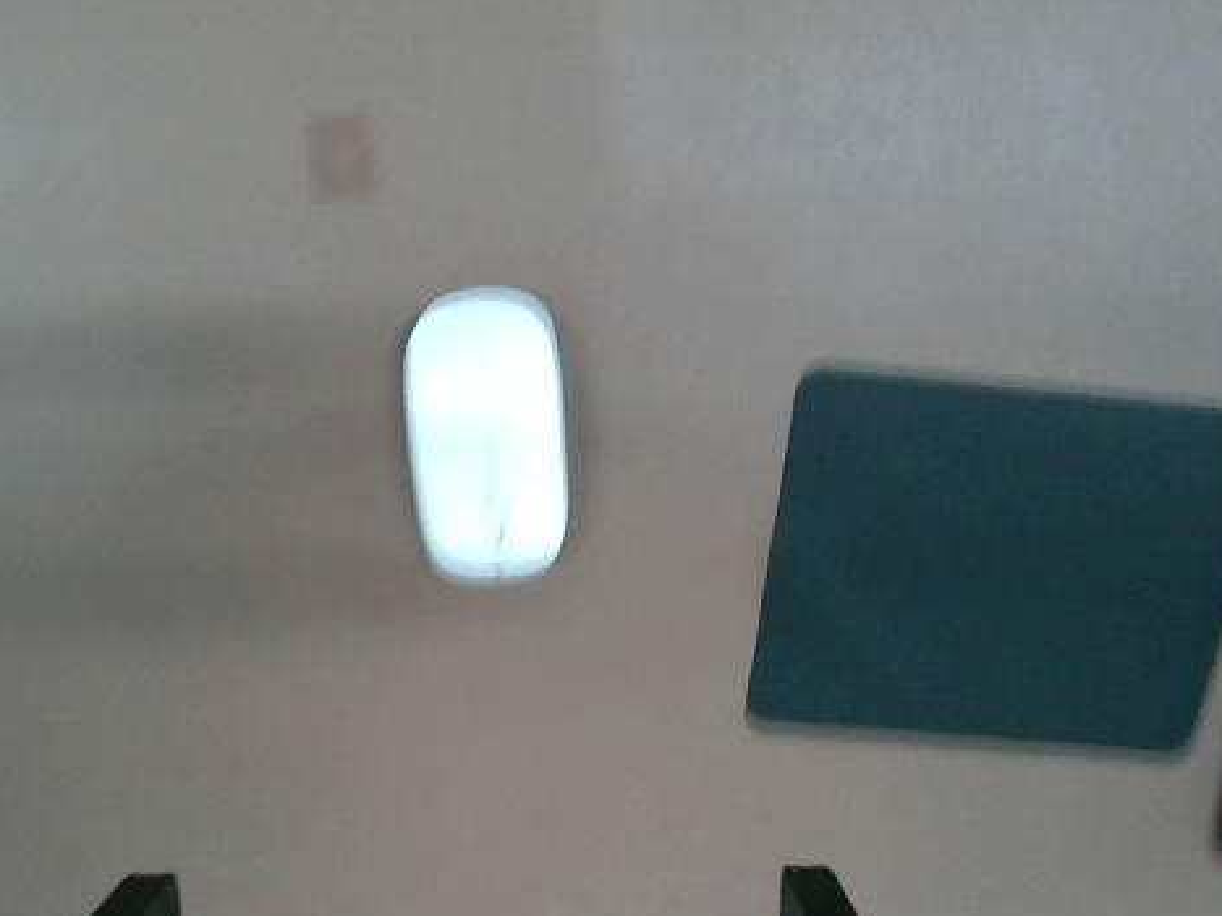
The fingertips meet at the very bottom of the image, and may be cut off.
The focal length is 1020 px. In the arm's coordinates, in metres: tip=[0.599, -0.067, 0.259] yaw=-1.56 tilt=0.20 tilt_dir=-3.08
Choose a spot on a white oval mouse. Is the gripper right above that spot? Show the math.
White oval mouse: at (480, 362)
Going straight down, the gripper lands at: (516, 481)
Offset right in the picture ≈ -0.012 m
Offset up in the picture ≈ 0.048 m
Picture right, in the arm's axes = (cos(yaw), sin(yaw)) = (cos(-1.56), sin(-1.56)) = (0.011, -1.000)
Picture up, in the arm's axes = (-sin(yaw), cos(yaw)) = (1.000, 0.011)
Move = offset right × picture right + offset up × picture up = -0.012 × (0.011, -1.000) + 0.048 × (1.000, 0.011) = (0.048, 0.013) m
New position = tip + move = (0.599, -0.067) + (0.048, 0.013) = (0.647, -0.054) m
Length of the move = √(0.048² + 0.013²) = 0.050 m
Lined up (within 0.02 m)? 0.050 ≥ 0.02, so no
